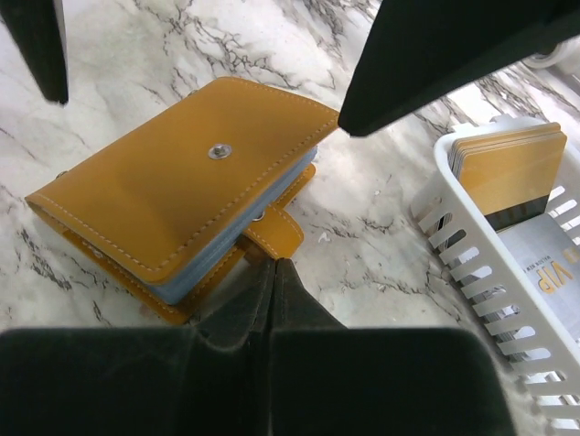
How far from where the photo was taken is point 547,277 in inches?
7.23

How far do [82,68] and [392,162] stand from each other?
0.572 ft

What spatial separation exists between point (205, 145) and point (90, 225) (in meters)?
0.048

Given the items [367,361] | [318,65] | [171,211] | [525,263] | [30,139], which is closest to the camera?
[367,361]

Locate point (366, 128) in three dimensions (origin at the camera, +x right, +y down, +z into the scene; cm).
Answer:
(2.6, -3.1, 12.4)

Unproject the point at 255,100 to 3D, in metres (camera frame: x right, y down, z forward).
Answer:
(-0.015, -0.050, 0.154)

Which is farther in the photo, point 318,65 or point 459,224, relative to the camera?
point 318,65

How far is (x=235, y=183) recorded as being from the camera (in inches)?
4.71

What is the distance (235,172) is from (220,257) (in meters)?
0.038

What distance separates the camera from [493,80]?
0.299 metres

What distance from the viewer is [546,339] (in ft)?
0.455

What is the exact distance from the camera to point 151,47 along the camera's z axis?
7.99 inches

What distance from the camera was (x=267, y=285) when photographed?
0.110 metres

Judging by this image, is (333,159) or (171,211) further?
(333,159)

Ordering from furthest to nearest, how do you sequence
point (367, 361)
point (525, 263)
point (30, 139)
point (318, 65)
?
point (318, 65) → point (525, 263) → point (30, 139) → point (367, 361)

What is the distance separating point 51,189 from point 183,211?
4.6 cm

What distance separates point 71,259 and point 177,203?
0.057 m

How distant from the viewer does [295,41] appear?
244 millimetres

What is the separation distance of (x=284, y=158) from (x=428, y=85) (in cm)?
5.2

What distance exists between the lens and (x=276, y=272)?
12.5 centimetres

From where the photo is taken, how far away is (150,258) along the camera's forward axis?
0.329ft

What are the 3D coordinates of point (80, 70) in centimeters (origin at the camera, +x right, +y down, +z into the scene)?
(-10.6, -7.4, 18.0)

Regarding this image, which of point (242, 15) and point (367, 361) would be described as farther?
point (242, 15)
